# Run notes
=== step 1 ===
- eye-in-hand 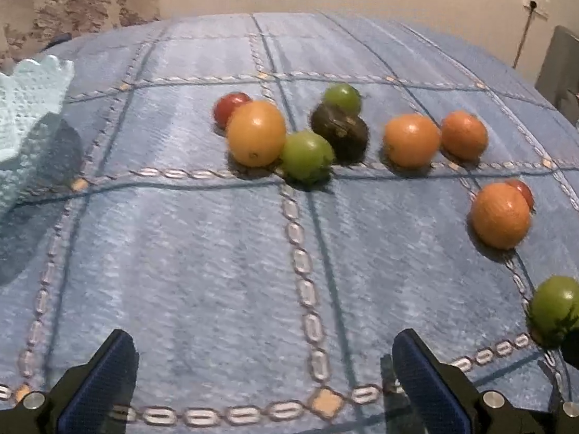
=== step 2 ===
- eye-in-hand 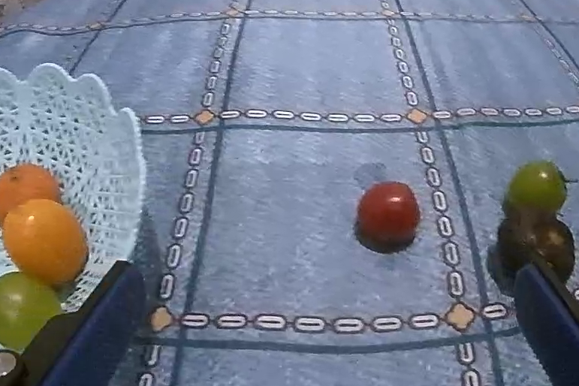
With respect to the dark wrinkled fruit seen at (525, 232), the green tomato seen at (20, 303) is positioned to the left in the frame.
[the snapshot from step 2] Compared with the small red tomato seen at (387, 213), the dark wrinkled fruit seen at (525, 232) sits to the right in the photo.
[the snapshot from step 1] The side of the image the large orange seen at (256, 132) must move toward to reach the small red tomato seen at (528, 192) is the right.
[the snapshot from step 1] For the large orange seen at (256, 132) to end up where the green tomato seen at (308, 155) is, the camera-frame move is 1.1 inches to the right, 0.5 inches down and 0.0 inches back.
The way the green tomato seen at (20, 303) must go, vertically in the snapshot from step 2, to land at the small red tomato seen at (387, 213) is up.
